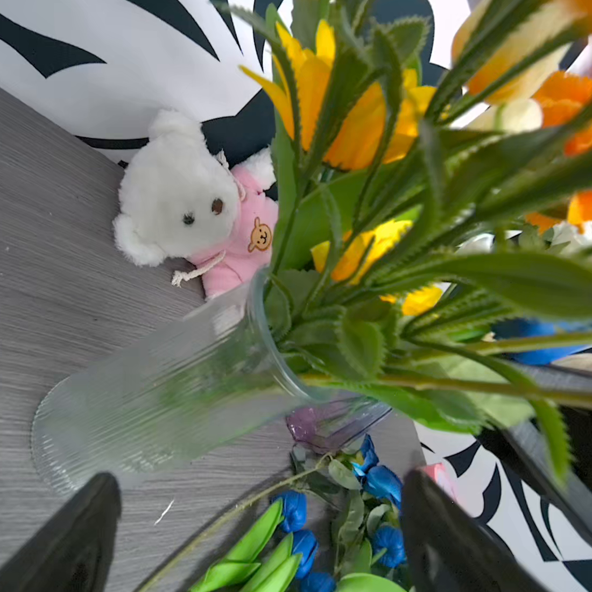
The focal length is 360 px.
Prompt: Facing the camera, which way do I nudge the plush toy so it gets nearer the dark-blue bloom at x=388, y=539, my left or right?
A: right
B: left
Response: B

Prompt: Compared with the dark-blue bloom, which side edge of the frame is the plush toy closer to, right or left?
A: right
B: left
Response: B

